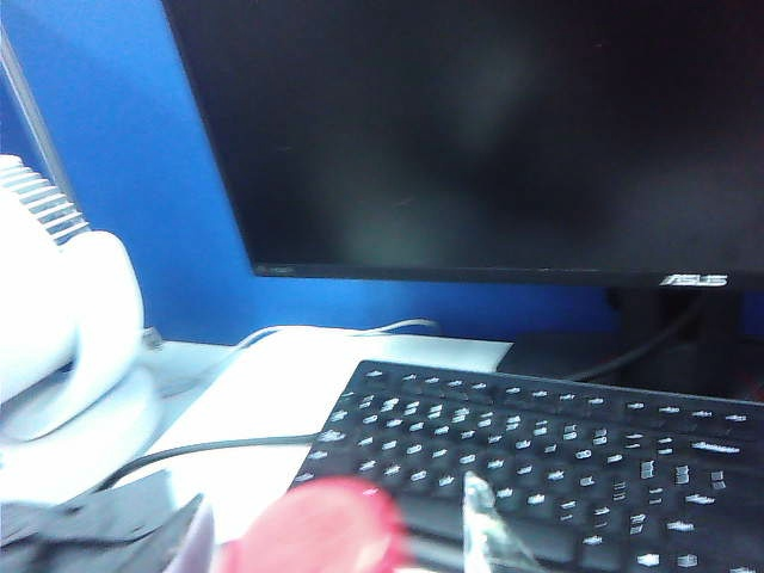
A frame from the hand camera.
Would it be wrong to say the gripper is to the right of the white rounded appliance seen at (60, 324) in the wrist camera image?
(A) yes
(B) no
=> B
Which side of the keyboard seen at (537, 454) would you tap to send it away from the middle of the picture, left or right?
(A) left
(B) right
=> A
